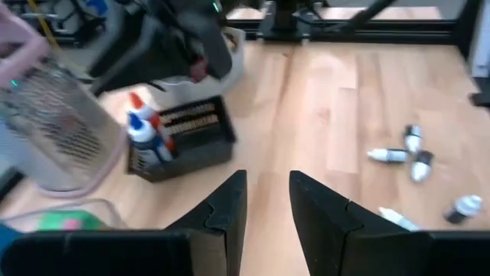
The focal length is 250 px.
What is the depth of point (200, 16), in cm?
19.6
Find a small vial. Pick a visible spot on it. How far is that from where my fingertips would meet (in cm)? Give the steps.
Where the fingertips would meet: pixel (269, 183), depth ≈ 11.0 cm
Small vial: pixel (467, 207), depth ≈ 26.8 cm
Ahead = object depth - fingertip depth = 26.8 - 11.0 = 15.8 cm
Right of the fingertips ≈ 23.1 cm
Down from the fingertips ≈ 5.4 cm
Distance = sqrt(ahead^2 + right^2 + down^2) = sqrt(15.8^2 + 23.1^2 + 5.4^2) = 28.5 cm
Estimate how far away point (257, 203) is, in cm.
33.7
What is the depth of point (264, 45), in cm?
59.9
